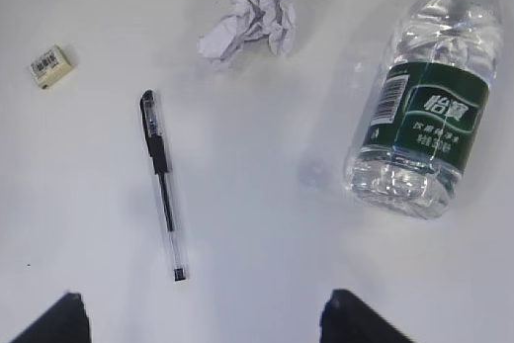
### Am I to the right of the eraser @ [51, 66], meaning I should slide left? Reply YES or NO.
YES.

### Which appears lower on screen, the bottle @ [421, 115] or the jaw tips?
The jaw tips.

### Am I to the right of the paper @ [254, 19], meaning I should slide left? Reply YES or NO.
NO.

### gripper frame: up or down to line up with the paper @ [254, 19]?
Up.

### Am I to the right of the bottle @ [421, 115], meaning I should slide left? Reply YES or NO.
NO.

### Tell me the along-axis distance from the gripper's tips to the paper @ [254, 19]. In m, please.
0.259 meters.

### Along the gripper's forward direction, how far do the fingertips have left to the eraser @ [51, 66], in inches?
12.6 inches.

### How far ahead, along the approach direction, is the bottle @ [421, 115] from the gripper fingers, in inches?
6.8 inches.

